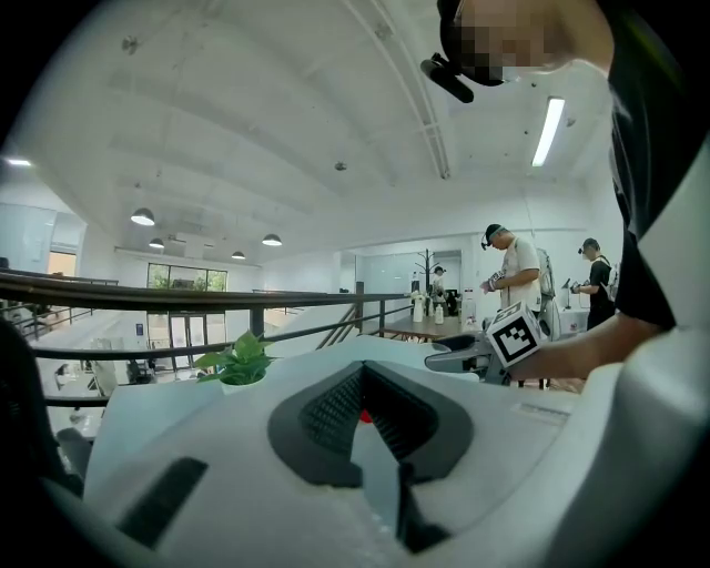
Does the dark railing at 223,301 or the potted green plant at 239,365 sit farther from the camera?
=> The dark railing.
distance camera pixel 222,371
=> 256 mm.
Distance between the dark railing at 223,301 and the potted green plant at 239,365 please
=> 444 mm.
I'm trying to tell which is farther from the camera, pixel 357,352 or pixel 347,170.
=> Pixel 347,170.
Between pixel 331,181 and pixel 233,356, which is at greater depth?
=> Pixel 331,181.
Which is nearer to the camera, would you say: pixel 470,298 or pixel 307,333?
=> Pixel 307,333.
How far apart, point to point, are pixel 331,181 and pixel 307,333?
=> 3846 mm.
